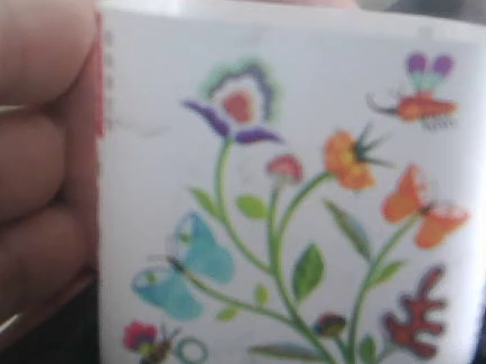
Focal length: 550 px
(1) What's the sideways correction so the jaws line up with the bottle? Roughly is fine.
Solution: 2 mm right.
(2) Tell me the distance between the camera and the bottle. Roughly is fine.
Solution: About 68 mm.
(3) In the wrist cam, what up/down offset separates the end effector's pointing axis from the bottle? Roughly is fine.
Solution: 49 mm up.
